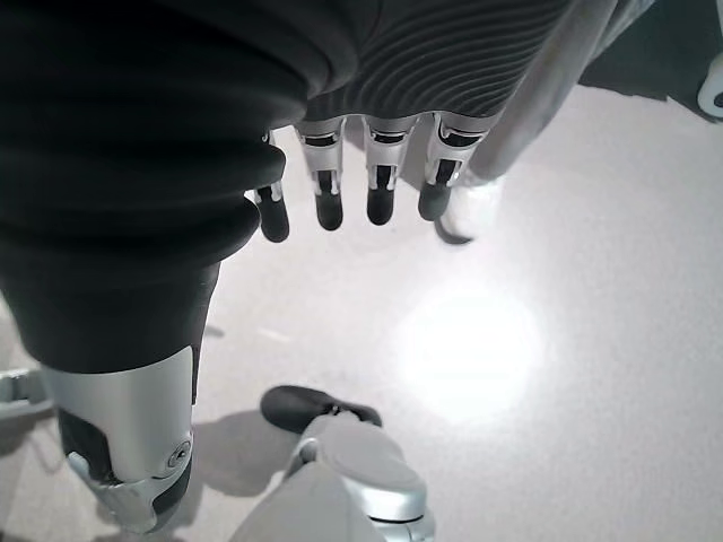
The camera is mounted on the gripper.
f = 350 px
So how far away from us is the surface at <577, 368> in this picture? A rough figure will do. 61 cm
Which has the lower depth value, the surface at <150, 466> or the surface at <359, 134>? The surface at <150, 466>
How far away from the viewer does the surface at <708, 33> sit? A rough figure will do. 78 cm
